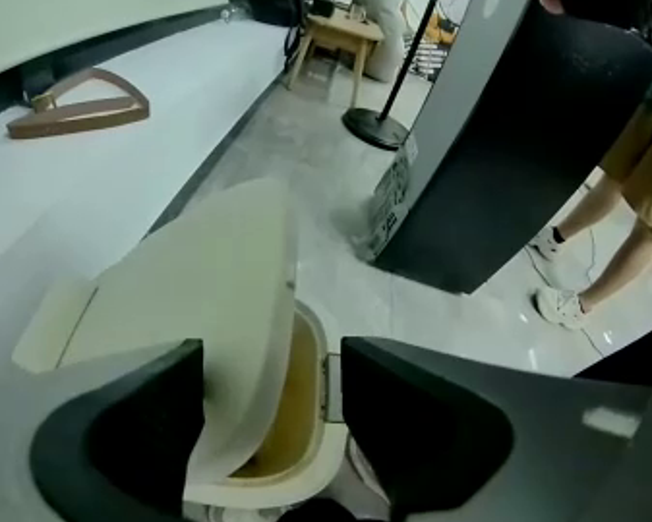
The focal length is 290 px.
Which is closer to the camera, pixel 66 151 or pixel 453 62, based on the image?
pixel 66 151

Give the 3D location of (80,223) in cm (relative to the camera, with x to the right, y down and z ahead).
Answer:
(-36.7, -4.3, 34.1)

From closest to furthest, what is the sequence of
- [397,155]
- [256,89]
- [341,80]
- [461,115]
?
[461,115] → [397,155] → [256,89] → [341,80]

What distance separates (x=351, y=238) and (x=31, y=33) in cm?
96.2

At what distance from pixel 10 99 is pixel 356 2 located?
246.2 cm

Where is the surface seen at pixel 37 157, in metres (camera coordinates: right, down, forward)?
(-0.430, -0.139, 0.287)

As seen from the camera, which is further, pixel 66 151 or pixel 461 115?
pixel 461 115

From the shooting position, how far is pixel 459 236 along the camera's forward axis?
766mm

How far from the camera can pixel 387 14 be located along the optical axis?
1.638 metres

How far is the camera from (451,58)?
677 millimetres

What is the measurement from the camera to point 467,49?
586mm

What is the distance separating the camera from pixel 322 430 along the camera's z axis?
252 millimetres

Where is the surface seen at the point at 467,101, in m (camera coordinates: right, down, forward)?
(0.316, -0.323, 0.552)

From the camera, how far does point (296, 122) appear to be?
1.328 meters

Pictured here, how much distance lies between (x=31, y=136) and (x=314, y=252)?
2.481ft

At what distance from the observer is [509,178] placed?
611 millimetres

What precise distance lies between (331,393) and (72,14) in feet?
2.326

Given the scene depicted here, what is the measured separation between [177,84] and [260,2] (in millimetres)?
955

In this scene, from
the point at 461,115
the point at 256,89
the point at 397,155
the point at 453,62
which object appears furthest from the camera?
the point at 256,89

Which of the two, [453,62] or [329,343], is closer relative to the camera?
[329,343]

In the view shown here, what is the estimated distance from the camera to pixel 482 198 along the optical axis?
2.178 feet

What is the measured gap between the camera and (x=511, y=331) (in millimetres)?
944

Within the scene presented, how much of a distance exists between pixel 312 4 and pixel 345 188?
1090mm
